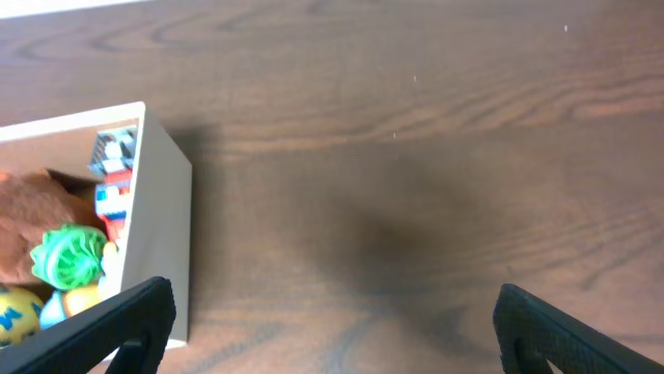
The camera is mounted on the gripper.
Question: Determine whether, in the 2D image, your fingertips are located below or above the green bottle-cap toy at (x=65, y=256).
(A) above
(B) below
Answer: (B) below

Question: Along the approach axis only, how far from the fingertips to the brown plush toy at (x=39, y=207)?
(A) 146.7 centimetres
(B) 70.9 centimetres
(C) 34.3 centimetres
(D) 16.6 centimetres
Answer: (D) 16.6 centimetres

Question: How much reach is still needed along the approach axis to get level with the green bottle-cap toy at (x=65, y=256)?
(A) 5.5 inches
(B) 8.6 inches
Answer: (A) 5.5 inches

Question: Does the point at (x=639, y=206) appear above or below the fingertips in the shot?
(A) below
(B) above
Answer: (B) above

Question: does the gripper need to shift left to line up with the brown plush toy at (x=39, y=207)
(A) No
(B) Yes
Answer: (B) Yes

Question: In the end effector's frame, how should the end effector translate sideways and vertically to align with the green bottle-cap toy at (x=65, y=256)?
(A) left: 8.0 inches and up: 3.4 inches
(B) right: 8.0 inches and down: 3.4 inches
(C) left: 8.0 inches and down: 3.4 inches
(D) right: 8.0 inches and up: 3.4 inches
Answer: (C) left: 8.0 inches and down: 3.4 inches

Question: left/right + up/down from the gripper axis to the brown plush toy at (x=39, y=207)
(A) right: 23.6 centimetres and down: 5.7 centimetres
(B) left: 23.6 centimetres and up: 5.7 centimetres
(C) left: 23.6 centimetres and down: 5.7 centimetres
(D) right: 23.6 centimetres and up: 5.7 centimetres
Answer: (C) left: 23.6 centimetres and down: 5.7 centimetres

